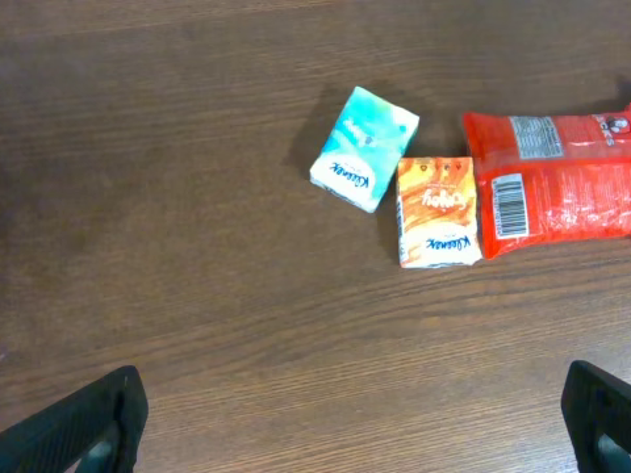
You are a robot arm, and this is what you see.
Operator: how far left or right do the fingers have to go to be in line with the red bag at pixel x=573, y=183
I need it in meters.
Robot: 0.150m to the right
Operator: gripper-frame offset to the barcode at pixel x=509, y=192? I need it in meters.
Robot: 0.105m to the right / 0.029m down / 0.206m forward
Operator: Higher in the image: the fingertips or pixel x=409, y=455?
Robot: the fingertips
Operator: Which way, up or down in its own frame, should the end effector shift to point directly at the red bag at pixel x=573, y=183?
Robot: down
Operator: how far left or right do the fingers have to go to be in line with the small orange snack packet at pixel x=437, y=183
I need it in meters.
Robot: 0.055m to the right
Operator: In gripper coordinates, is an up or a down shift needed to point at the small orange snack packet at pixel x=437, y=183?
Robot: down
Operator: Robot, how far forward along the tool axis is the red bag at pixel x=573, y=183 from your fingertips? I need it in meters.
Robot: 0.211m
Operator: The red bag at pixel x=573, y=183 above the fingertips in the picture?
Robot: yes
